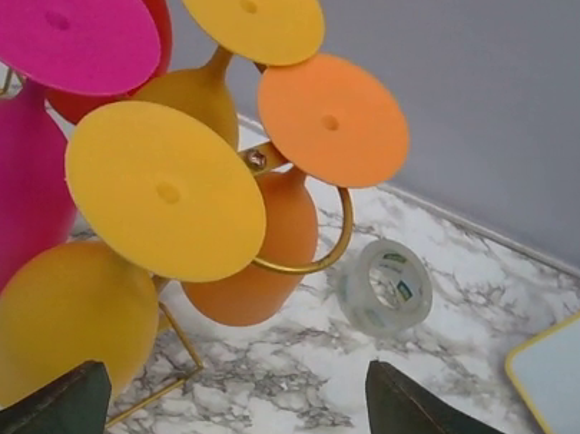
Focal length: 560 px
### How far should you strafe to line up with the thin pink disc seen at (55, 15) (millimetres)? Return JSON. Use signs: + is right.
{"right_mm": -69}

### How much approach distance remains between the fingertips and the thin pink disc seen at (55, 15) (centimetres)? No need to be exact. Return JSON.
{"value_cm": 13}

